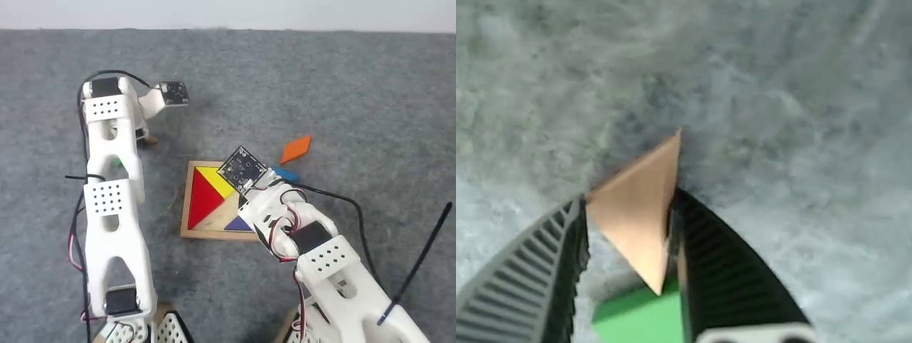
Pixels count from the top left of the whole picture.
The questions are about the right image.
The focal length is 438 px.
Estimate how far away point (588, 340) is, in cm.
14.9
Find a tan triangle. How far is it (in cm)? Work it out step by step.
Pixel: (639, 211)
Edges: (586, 203), (667, 212)
Size in the image = sqrt((667 - 586)^2 + (212 - 203)^2) = 81 px
True size ≈ 2.2 cm
Depth = focal length * true size / size in the image = 438 * 2.2 / 81 = 11.9 cm
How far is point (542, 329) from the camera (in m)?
0.080
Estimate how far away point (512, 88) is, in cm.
11.4
